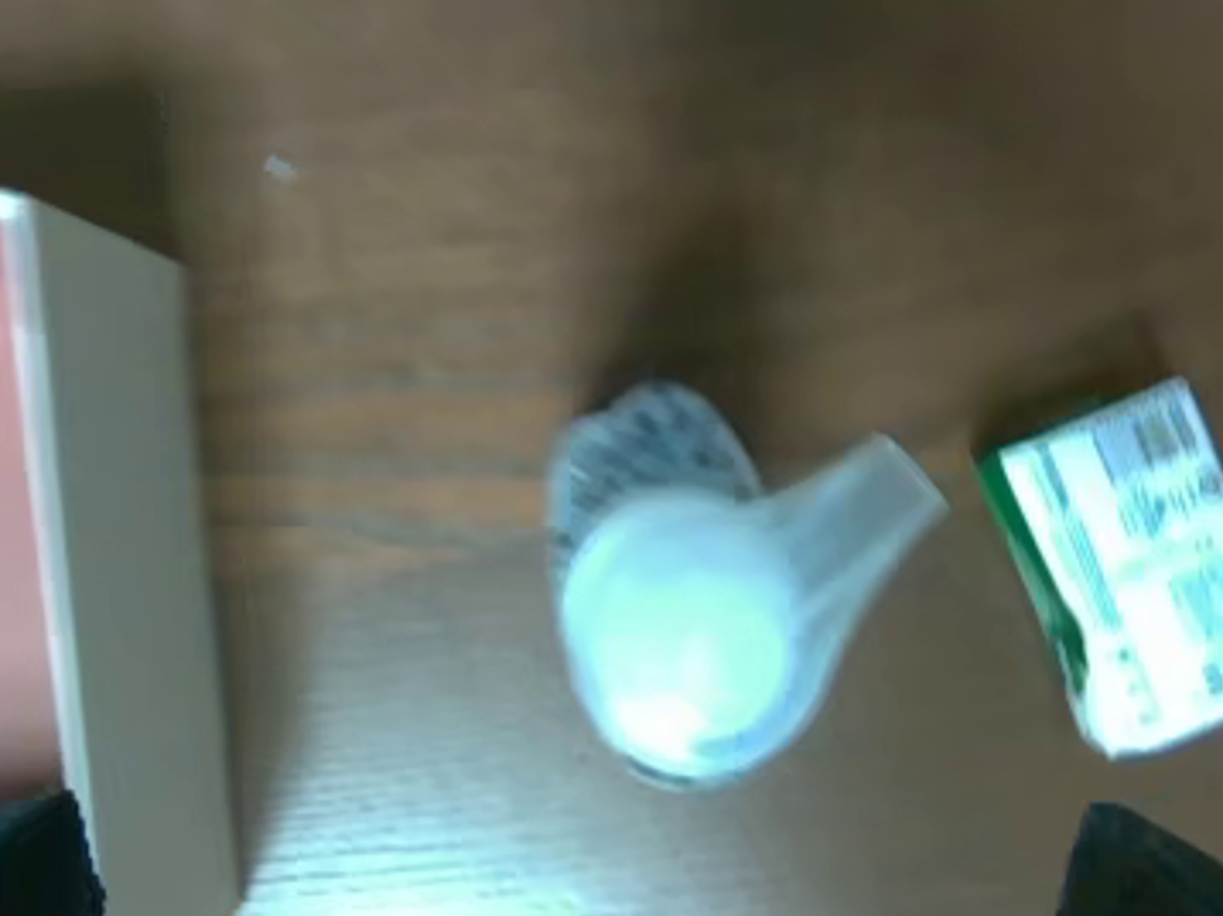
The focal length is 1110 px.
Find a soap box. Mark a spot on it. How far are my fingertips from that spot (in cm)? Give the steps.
Where the fingertips would meet: pixel (558, 888), depth ≈ 9.5 cm
Soap box: pixel (1135, 555), depth ≈ 28.5 cm
Forward = object depth − fingertip depth = 28.5 − 9.5 = 19.0 cm
Right of the fingertips ≈ 14.9 cm
Down from the fingertips ≈ -1.5 cm
Distance = √(forward² + right² + down²) = √(19.0² + 14.9² + (-1.5)²) = 24.2 cm
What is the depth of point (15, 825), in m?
0.086
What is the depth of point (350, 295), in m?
0.318
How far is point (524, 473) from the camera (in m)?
0.318
